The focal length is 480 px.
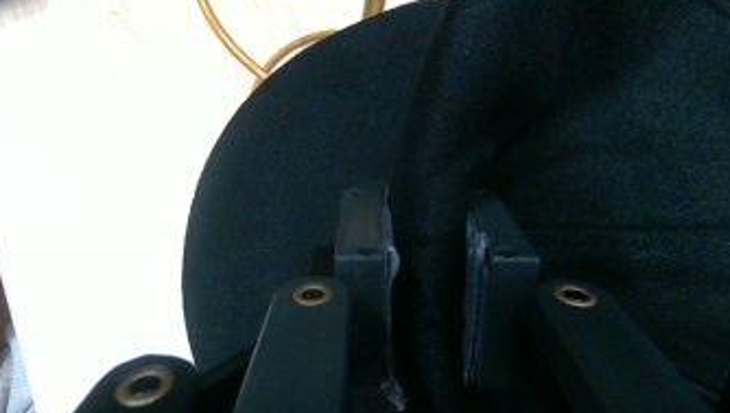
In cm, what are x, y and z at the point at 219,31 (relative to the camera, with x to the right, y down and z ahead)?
(-12.0, -14.5, 39.1)

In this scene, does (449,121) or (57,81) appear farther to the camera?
(57,81)

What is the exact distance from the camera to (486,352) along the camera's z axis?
0.08m

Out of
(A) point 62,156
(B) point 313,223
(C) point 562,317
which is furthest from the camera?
(A) point 62,156

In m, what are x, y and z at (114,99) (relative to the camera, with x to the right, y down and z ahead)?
(-0.195, -0.084, 0.370)

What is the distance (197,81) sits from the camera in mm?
381

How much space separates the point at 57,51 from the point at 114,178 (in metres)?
0.12

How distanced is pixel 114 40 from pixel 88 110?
0.06m

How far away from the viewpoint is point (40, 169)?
0.35 meters

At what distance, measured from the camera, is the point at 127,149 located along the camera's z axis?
1.188 feet

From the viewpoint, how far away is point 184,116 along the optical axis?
373 millimetres

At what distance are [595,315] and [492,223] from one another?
0.99 inches

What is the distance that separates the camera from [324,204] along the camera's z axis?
0.16 metres

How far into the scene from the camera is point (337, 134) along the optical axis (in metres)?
0.17

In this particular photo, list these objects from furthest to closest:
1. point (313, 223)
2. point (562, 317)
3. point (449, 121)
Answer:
point (313, 223) > point (449, 121) > point (562, 317)

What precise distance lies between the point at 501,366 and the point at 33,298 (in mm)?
357

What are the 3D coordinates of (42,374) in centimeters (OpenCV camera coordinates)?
(-21.7, 11.4, 32.1)

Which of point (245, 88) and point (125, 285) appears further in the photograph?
point (245, 88)

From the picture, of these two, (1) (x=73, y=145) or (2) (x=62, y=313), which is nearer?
(2) (x=62, y=313)

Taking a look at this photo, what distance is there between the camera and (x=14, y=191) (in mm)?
345

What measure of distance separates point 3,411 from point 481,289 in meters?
0.42

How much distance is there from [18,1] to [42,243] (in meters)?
0.20

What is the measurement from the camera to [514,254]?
78mm
